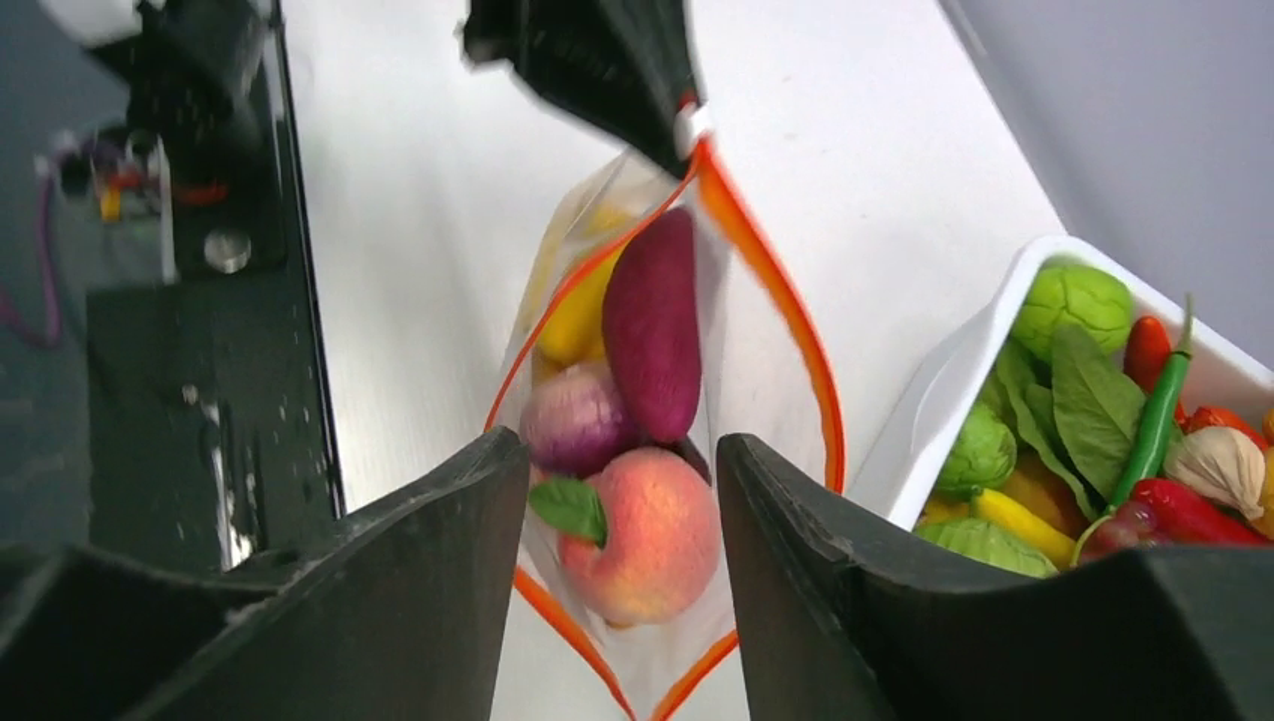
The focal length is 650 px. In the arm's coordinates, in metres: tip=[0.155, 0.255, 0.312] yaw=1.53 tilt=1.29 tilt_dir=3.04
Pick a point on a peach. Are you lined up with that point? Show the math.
Peach: pixel (639, 579)
Where the gripper would land, going straight down: (562, 526)
Gap right in the image ≈ 0.032 m
Gap up in the image ≈ -0.021 m
Image right, in the arm's axes = (cos(yaw), sin(yaw)) = (cos(1.53), sin(1.53)) = (0.041, 0.999)
Image up, in the arm's axes = (-sin(yaw), cos(yaw)) = (-0.999, 0.041)
Move = gap right × image right + gap up × image up = 0.032 × (0.041, 0.999) + (-0.021) × (-0.999, 0.041) = (0.022, 0.031) m
Target = tip + move = (0.155, 0.255) + (0.022, 0.031) = (0.177, 0.286) m
Length of the move = √(0.022² + 0.031²) = 0.038 m
Lined up (within 0.02 m)? 0.038 ≥ 0.02, so no
